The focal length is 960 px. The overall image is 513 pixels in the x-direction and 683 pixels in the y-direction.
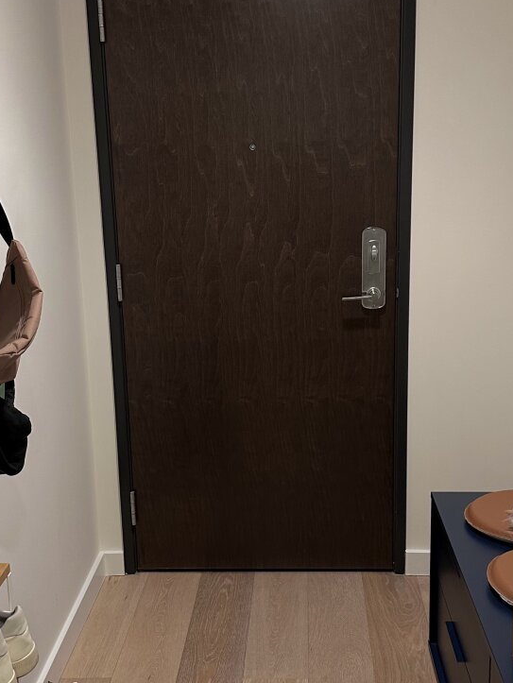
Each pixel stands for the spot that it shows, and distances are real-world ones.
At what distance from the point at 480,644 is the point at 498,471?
129 cm

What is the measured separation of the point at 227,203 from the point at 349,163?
409 millimetres

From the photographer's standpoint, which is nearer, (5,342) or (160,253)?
(5,342)

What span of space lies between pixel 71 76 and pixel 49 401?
106 cm

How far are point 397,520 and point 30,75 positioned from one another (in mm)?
1874

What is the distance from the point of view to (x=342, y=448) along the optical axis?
3271mm

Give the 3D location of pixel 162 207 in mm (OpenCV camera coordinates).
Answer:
(-307, -434, 3129)

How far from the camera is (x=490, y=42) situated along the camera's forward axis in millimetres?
2999

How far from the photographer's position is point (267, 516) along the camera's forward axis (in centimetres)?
334

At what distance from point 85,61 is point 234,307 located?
0.91 m

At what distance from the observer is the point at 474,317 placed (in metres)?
3.16

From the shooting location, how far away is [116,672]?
2781 millimetres

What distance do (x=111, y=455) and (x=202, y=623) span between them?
26.4 inches

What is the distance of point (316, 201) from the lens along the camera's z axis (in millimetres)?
3097

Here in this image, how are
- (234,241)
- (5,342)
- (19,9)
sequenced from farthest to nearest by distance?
(234,241) → (19,9) → (5,342)

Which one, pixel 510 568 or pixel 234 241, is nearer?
pixel 510 568

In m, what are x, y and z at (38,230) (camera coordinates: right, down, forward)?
(-0.62, -0.31, 2.72)

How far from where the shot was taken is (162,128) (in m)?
3.08

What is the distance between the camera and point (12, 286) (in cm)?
191

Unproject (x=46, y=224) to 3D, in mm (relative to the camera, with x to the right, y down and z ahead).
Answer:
(-611, -340, 2803)

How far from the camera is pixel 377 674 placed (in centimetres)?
273

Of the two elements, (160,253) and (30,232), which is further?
(160,253)

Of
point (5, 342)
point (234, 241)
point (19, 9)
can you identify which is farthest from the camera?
point (234, 241)
